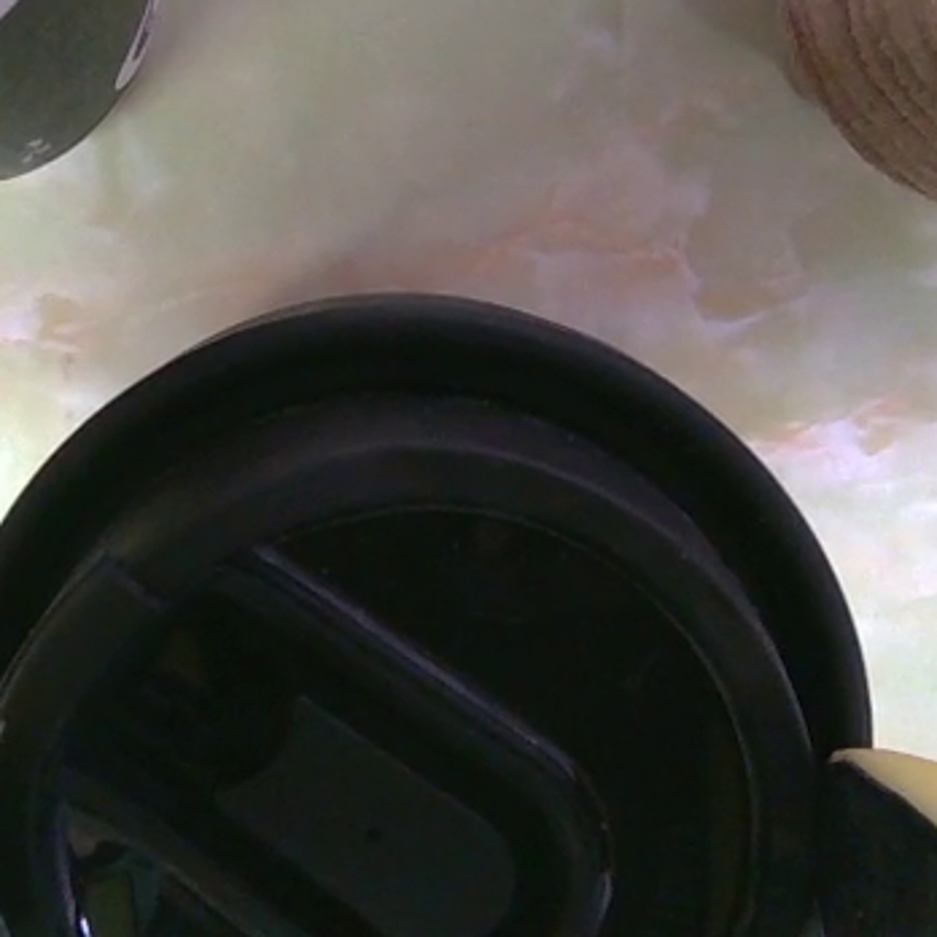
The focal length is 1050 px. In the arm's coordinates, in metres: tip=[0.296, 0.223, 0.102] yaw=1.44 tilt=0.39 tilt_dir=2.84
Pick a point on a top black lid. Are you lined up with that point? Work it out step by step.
Top black lid: pixel (405, 561)
Going straight down, the gripper lands at: (404, 810)
Error right in the picture ≈ 0.000 m
Error up in the picture ≈ 0.023 m
Picture right, in the arm's axes = (cos(yaw), sin(yaw)) = (cos(1.44), sin(1.44)) = (0.130, 0.991)
Picture up, in the arm's axes = (-sin(yaw), cos(yaw)) = (-0.991, 0.130)
Move = error right × picture right + error up × picture up = 0.000 × (0.130, 0.991) + 0.023 × (-0.991, 0.130) = (-0.023, 0.003) m
Target = tip + move = (0.296, 0.223) + (-0.023, 0.003) = (0.273, 0.226) m
Distance to move = √((-0.023)² + 0.003²) = 0.023 m
Lined up (within 0.02 m)? 0.023 ≥ 0.02, so no
